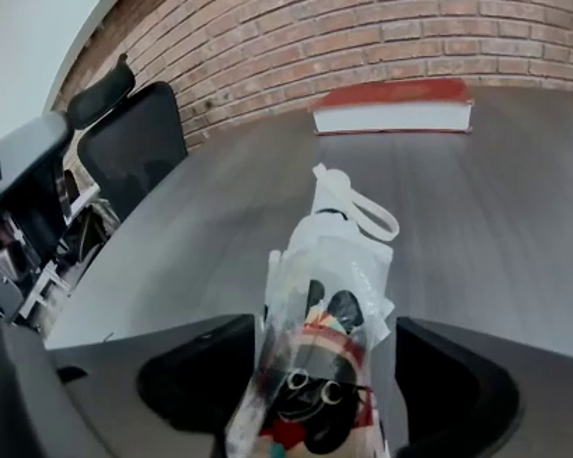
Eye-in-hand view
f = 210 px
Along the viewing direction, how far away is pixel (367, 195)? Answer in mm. 227mm
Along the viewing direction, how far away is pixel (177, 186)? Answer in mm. 466mm
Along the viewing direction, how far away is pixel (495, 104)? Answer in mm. 258mm
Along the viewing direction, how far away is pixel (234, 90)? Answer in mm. 705mm
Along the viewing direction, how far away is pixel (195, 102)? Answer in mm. 788mm
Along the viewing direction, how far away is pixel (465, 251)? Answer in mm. 139mm
